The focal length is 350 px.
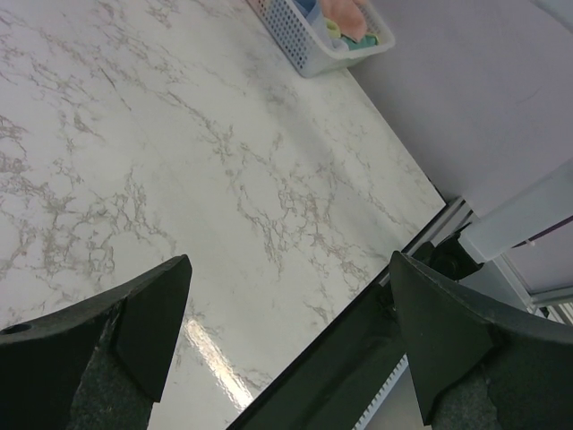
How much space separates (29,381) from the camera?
6.0cm

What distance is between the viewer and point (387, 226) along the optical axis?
680mm

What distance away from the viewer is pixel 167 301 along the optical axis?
12.3 centimetres

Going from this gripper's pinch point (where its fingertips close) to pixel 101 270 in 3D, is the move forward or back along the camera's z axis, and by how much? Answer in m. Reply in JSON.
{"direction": "forward", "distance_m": 0.266}

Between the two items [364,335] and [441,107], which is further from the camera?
[441,107]

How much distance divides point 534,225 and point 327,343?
1.061 feet

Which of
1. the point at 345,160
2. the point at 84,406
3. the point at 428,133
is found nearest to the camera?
the point at 84,406

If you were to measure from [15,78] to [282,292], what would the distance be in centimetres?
45.7

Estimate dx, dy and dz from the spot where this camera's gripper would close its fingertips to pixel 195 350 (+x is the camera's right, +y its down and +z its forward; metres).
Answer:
(-0.117, 0.147, 0.282)

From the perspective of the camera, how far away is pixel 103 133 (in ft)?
1.576

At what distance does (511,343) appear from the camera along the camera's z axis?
66mm

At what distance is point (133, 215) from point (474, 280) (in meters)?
0.687

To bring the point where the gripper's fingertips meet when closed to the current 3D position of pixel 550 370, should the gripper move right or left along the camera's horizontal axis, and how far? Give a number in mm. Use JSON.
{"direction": "right", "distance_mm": 44}

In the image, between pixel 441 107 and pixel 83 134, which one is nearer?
pixel 83 134

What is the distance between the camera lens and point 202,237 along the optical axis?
49.2cm

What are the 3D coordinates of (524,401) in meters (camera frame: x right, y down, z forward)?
(0.043, 0.035, 0.065)

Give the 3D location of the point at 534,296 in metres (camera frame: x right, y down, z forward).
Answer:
(0.575, 0.188, 0.821)

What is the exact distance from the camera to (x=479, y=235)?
0.507 m

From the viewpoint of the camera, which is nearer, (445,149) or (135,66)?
(135,66)

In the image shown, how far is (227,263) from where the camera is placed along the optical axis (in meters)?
0.496

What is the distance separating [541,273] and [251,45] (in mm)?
813

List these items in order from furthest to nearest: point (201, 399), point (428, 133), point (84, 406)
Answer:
point (428, 133) → point (201, 399) → point (84, 406)

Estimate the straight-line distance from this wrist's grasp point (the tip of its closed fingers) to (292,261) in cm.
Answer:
40.1

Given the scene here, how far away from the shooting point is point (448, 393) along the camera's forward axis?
0.307 feet

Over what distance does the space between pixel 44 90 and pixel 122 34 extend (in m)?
0.165

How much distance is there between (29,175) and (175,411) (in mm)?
329

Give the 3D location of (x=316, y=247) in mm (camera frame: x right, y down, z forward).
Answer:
(41, 51, 580)
